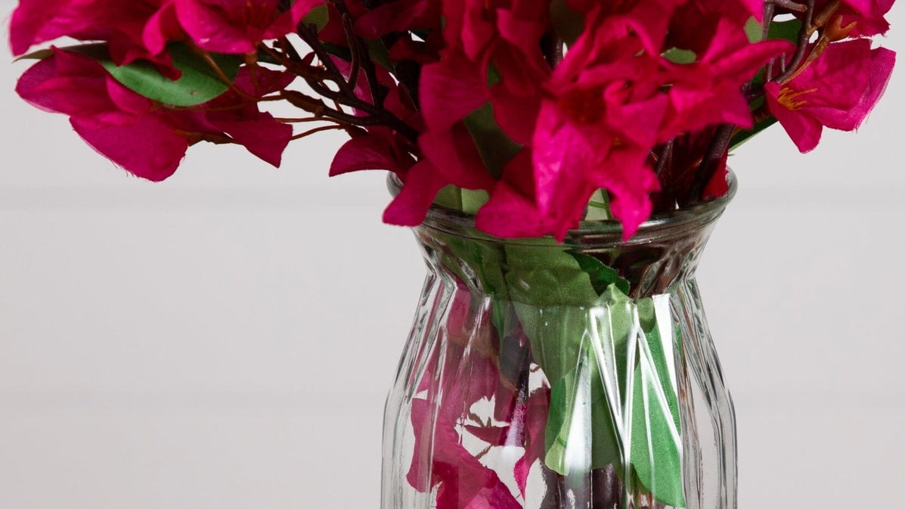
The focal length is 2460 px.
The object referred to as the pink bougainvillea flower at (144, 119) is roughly 7.3cm long.
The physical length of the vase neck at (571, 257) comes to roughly 7.7cm.
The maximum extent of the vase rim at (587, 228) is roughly 9.1cm.
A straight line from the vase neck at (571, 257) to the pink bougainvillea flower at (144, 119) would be 12.2cm long.
